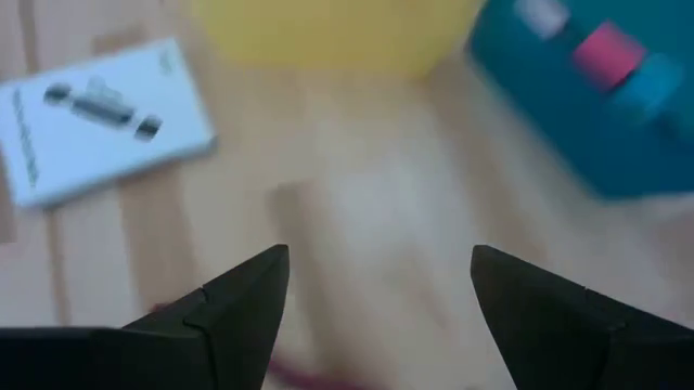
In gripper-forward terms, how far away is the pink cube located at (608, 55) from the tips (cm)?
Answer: Around 17.7 cm
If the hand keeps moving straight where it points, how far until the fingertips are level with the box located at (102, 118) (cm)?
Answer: Around 13.2 cm
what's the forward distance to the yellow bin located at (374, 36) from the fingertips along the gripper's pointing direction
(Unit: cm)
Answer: Around 15.9 cm
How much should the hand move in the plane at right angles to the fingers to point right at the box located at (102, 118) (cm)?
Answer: Left by 17.0 cm / up by 2.4 cm
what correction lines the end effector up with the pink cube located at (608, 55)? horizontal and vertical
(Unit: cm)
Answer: Right by 17.7 cm / up by 6.3 cm
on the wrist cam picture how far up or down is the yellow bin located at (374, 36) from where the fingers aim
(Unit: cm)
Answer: Up by 7.4 cm
